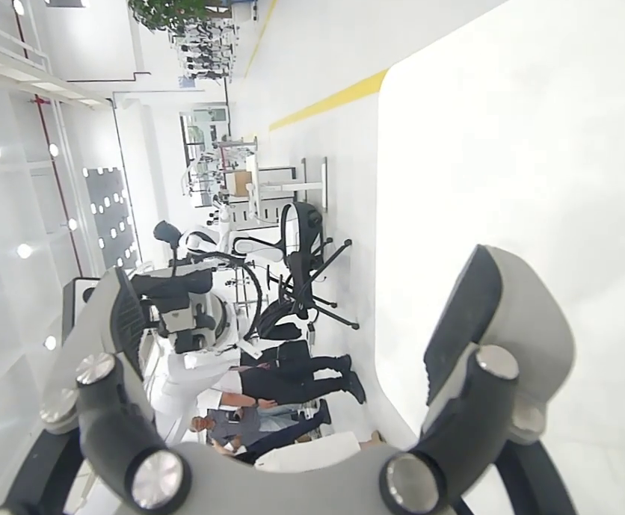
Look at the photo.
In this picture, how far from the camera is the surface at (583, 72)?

Estimated at 0.26 m.

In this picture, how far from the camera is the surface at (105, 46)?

Estimated at 5.79 m.

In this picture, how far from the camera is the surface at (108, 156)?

Estimated at 6.35 m.

